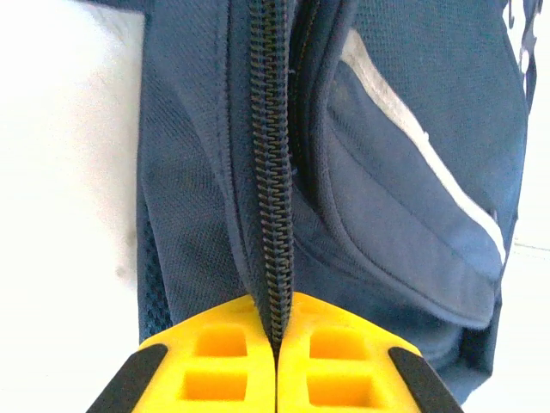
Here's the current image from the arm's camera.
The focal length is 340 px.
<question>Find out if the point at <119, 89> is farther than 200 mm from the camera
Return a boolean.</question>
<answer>false</answer>
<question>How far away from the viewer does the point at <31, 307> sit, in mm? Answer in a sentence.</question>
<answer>Along the camera's viewing axis, the point at <31, 307> is 118 mm out.</answer>
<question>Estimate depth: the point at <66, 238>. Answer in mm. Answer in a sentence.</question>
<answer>The point at <66, 238> appears at a camera distance of 123 mm.</answer>
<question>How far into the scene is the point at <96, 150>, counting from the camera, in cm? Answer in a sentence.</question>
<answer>In camera coordinates, the point at <96, 150> has a depth of 13 cm.</answer>
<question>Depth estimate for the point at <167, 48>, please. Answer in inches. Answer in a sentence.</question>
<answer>Along the camera's viewing axis, the point at <167, 48> is 4 in out.</answer>
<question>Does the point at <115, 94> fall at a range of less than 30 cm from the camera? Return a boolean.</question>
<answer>true</answer>
